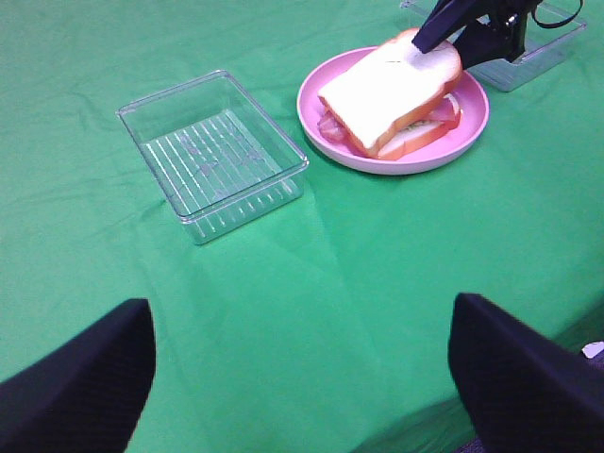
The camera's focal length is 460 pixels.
1. To center the bread slice at 397,84 on the gripper's axis, what sideways and vertical motion is required?
[A] left by 4 in; up by 1 in
[B] right by 4 in; up by 1 in
B
2. How much do the fingers need to go left or right to get in line with the pink plate at 447,148?
[A] right by 6 in
[B] left by 6 in
A
3. Work out how far the pink plate at 447,148 is from the camera's viewpoint.
[A] 20 in
[B] 38 in
A
